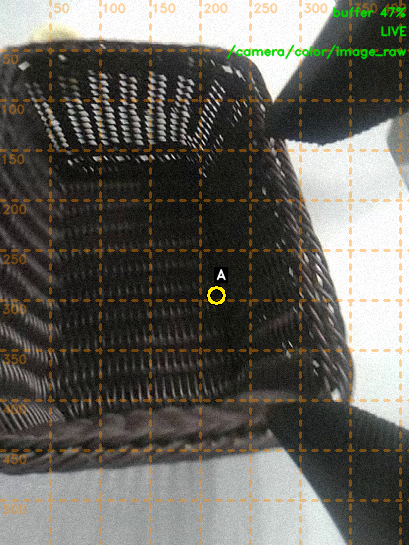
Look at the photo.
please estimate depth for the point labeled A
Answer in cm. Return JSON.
{"answer_cm": 33.2}
